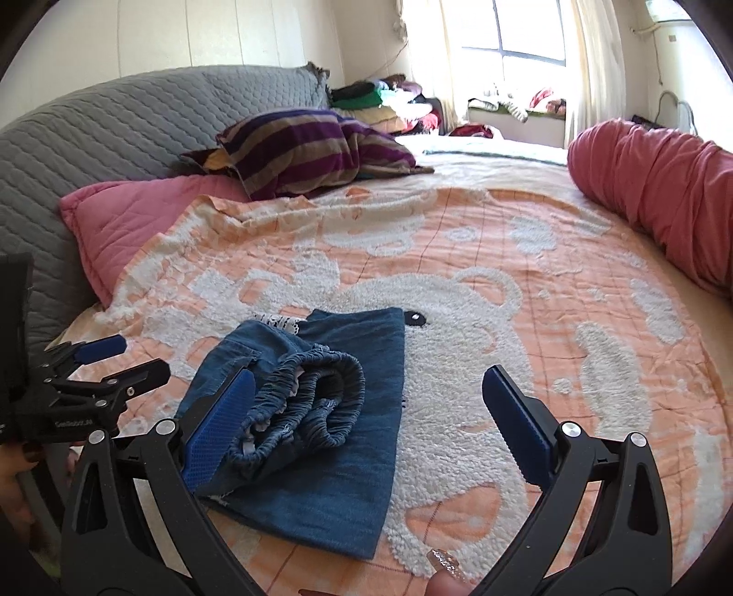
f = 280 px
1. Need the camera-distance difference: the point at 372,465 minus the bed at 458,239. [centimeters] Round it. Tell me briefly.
-28 cm, approximately.
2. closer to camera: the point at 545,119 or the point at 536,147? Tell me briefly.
The point at 536,147, it seems.
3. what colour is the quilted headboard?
the quilted headboard is grey.
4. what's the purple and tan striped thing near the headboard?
it's a striped pillow or cushion.
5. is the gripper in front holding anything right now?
no, its jaws are open and there's nothing gripped between them.
